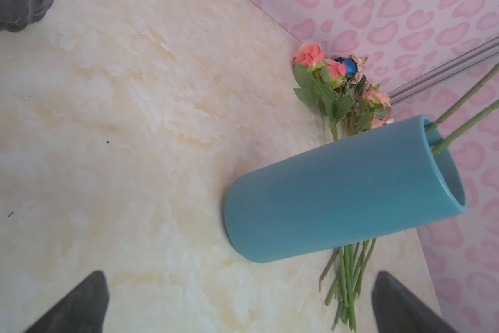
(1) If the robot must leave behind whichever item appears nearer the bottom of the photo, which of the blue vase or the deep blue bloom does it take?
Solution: the deep blue bloom
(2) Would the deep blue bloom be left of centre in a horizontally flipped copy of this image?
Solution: yes
